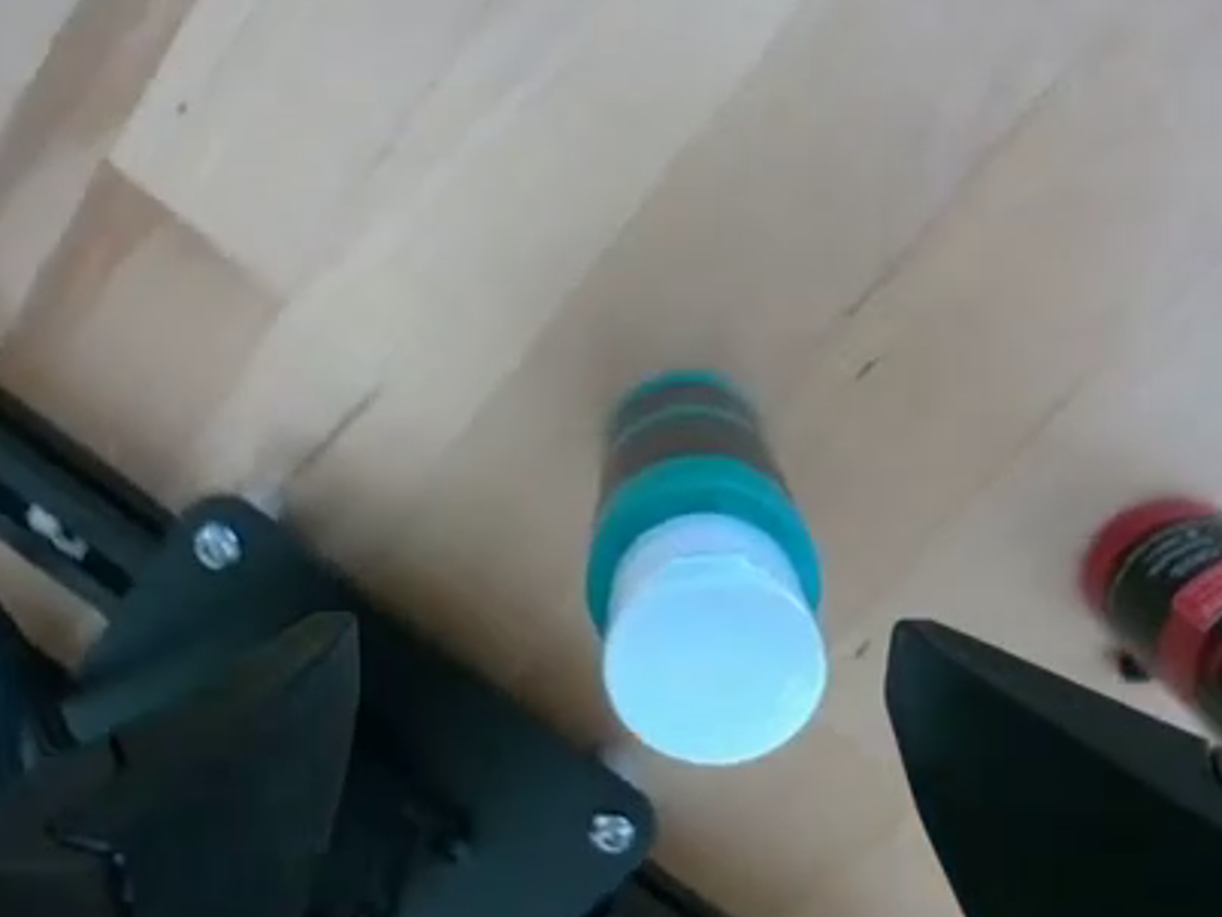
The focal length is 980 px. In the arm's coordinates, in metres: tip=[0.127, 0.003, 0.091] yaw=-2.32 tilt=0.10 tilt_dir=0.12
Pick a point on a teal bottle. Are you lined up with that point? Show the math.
Teal bottle: at (700, 567)
Going straight down, the gripper lands at: (619, 623)
Offset right in the picture ~ 0.009 m
Offset up in the picture ~ 0.006 m
Picture right, in the arm's axes = (cos(yaw), sin(yaw)) = (cos(-2.32), sin(-2.32)) = (-0.681, -0.732)
Picture up, in the arm's axes = (-sin(yaw), cos(yaw)) = (0.732, -0.681)
Move = offset right * picture right + offset up * picture up = 0.009 * (-0.681, -0.732) + 0.006 * (0.732, -0.681) = (-0.002, -0.011) m
Target = tip + move = (0.127, 0.003) + (-0.002, -0.011) = (0.125, -0.008) m
Distance to move = sqrt((-0.002)**2 + (-0.011)**2) = 0.011 m
Lined up (within 0.02 m)? 0.011 < 0.02, so yes
